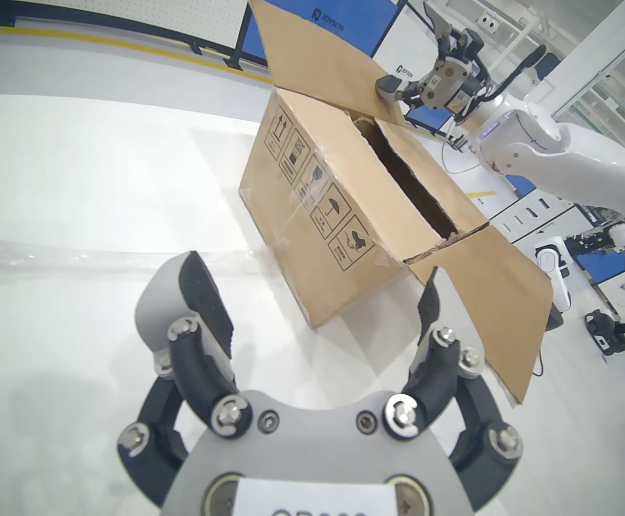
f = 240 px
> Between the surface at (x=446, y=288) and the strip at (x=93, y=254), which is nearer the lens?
surface at (x=446, y=288)
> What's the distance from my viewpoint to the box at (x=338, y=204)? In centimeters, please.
21.7
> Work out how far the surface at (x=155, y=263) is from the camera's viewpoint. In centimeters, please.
24.6
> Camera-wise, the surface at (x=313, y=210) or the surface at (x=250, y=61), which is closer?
surface at (x=313, y=210)
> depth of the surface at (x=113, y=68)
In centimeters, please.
122.1
